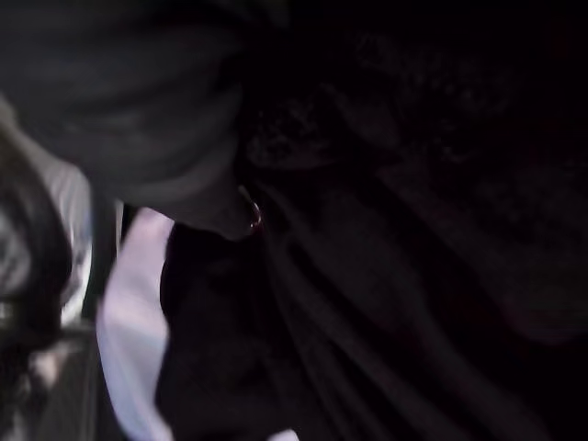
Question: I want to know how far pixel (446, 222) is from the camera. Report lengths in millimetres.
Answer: 87

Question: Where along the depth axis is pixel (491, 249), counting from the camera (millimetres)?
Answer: 83

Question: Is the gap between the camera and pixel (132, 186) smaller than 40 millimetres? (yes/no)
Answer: no

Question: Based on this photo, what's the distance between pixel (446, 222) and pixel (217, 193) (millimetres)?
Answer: 69

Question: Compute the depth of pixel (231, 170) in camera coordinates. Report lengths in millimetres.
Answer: 85

